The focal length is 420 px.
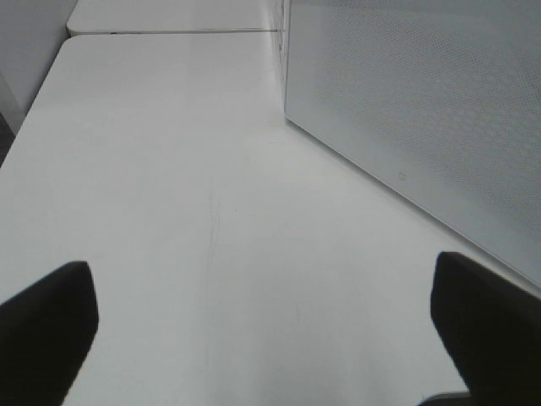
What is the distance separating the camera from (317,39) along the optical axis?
46.9 cm

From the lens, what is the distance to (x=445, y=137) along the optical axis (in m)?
0.40

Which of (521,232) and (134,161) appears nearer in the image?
(521,232)

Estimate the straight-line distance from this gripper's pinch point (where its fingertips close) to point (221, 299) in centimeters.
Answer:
28.4

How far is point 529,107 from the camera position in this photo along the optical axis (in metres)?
0.32

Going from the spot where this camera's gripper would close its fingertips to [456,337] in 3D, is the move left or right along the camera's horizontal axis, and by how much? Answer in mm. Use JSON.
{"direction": "right", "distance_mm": 49}

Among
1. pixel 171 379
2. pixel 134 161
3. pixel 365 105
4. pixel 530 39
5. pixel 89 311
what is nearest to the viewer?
pixel 89 311

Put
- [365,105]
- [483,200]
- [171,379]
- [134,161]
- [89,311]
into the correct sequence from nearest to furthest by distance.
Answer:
[89,311], [171,379], [483,200], [365,105], [134,161]

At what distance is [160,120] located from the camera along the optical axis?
58.0 centimetres

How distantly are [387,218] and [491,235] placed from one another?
0.10 metres

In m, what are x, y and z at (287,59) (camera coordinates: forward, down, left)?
(0.517, -0.155, -0.023)

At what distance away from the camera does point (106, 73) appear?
2.191 ft

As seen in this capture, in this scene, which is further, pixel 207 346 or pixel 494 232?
pixel 494 232

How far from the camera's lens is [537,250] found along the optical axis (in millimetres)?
382

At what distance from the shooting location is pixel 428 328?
37.0cm

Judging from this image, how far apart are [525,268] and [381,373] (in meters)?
0.18

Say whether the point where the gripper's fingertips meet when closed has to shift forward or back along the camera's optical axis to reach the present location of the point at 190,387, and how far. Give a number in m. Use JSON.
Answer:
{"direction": "forward", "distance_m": 0.217}

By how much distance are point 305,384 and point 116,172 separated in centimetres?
32.4

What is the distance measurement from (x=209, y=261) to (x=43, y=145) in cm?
29.2

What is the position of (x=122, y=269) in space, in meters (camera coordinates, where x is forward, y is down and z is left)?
(0.414, 0.084, 0.145)

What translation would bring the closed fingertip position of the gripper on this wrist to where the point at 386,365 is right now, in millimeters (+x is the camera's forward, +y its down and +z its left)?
(227, 118, -97)

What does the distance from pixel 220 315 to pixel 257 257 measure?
0.07 metres

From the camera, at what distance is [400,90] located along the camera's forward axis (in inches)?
16.17

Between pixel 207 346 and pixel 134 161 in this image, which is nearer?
pixel 207 346

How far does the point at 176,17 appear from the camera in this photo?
81.3cm

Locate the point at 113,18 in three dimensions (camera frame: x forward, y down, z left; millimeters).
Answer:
(817, -323, 301)

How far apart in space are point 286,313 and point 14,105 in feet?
1.61
